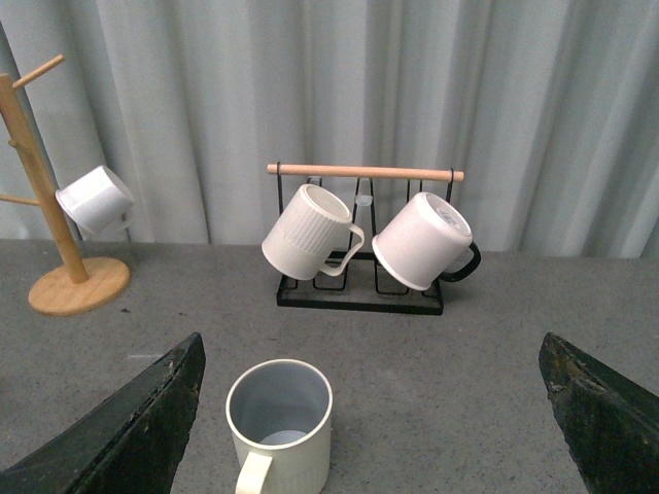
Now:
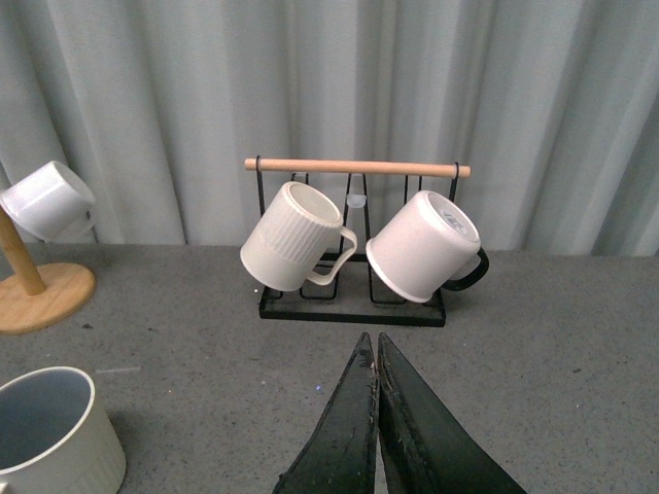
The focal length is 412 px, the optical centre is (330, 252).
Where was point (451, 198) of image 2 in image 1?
[447, 199]
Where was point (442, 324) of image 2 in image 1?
[440, 313]
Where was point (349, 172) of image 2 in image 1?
[358, 176]
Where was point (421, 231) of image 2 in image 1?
[420, 226]
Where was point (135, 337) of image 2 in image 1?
[167, 319]
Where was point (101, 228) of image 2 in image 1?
[134, 229]
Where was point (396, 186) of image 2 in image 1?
[400, 192]
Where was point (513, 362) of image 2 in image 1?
[502, 345]
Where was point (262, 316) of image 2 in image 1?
[279, 304]
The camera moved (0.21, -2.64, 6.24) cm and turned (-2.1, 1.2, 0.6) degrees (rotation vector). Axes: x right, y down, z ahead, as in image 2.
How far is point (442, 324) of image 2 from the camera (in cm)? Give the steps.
In image 1: (440, 313)
Lens distortion: small
With the camera's turn undone = (440, 313) rotated by (2.1, -1.2, -0.6) degrees = (431, 296)
Disparity in y = 296 − 324 = -28 px
Pixels from centre = 296 − 252 = 44 px
Depth = (focal length × move down − pixels from centre × move ahead) ÷ disparity = (412 × (-2.64) − 44 × 6.24) ÷ (-28) = (-1087.68 − 274.56) ÷ (-28) = -1362.24 ÷ (-28) = 48.7 cm
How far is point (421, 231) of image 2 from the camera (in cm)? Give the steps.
In image 1: (420, 226)
Lens distortion: small
With the camera's turn undone = (420, 226) rotated by (2.1, -1.2, -0.6) degrees = (411, 210)
Disparity in y = 210 − 231 = -21 px
Pixels from centre = 210 − 252 = -42 px
Depth = (focal length × move down − pixels from centre × move ahead) ÷ disparity = (412 × (-2.64) − (-42) × 6.24) ÷ (-21) = (-1087.68 − (-262.08)) ÷ (-21) = -825.6 ÷ (-21) = 39.3 cm
